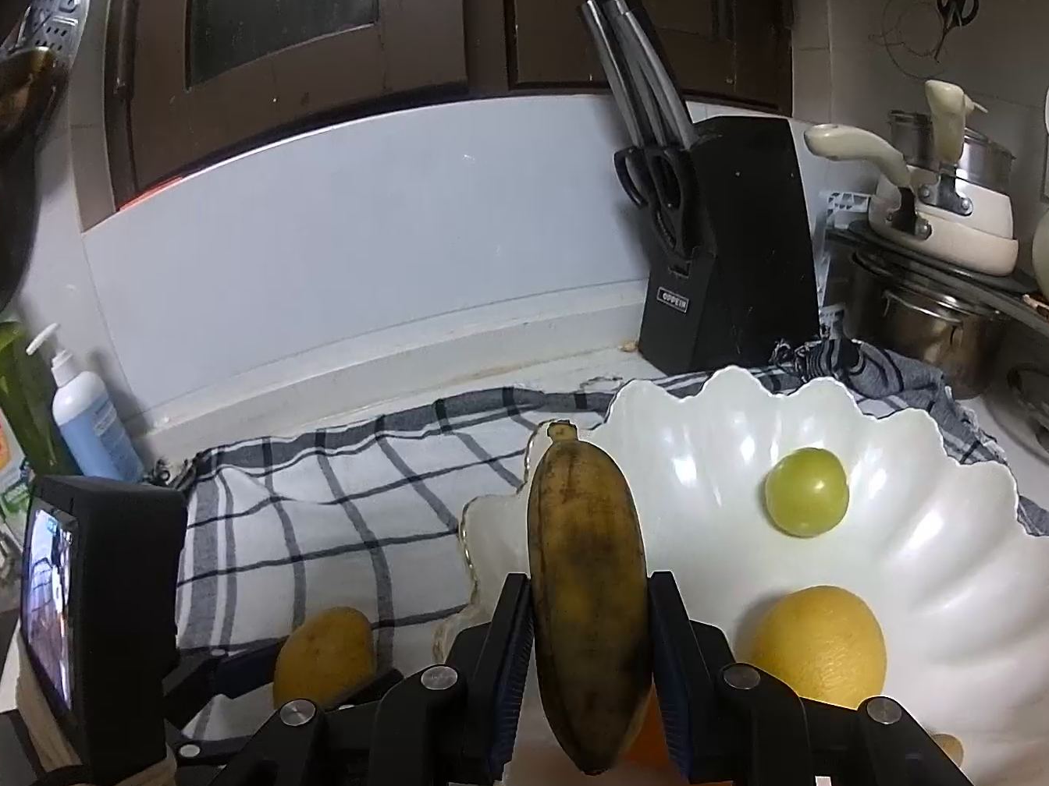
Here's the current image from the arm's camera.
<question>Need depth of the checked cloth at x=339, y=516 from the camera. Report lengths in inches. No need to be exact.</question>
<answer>11 in</answer>
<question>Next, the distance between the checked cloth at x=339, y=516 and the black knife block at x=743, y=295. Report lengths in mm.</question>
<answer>346 mm</answer>
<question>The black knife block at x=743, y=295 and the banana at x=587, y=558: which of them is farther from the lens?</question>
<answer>the black knife block</answer>
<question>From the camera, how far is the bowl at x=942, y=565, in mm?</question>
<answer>208 mm</answer>
